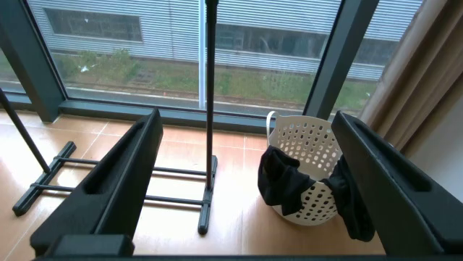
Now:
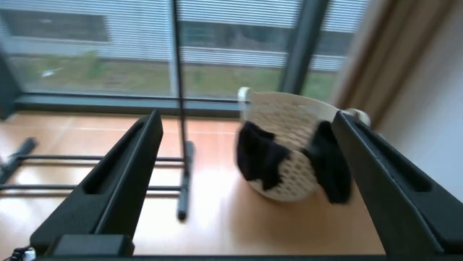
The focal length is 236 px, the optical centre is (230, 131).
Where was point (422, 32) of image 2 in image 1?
out of view
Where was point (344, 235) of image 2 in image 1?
out of view
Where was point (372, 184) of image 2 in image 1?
on the gripper
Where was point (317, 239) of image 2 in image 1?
out of view
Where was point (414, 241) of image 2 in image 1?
on the gripper
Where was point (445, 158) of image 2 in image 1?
out of view
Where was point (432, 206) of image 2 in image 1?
on the gripper
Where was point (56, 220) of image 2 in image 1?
on the gripper
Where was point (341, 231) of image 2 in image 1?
out of view
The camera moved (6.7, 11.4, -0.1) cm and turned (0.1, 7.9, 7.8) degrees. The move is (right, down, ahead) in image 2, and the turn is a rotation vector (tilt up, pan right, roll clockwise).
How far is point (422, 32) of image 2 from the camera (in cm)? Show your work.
Match in image 1: out of view, so can't triangulate
Estimated depth ≈ 88.1 cm
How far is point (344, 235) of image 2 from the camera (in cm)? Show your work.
Match in image 1: out of view, so can't triangulate
Estimated depth ≈ 87.0 cm
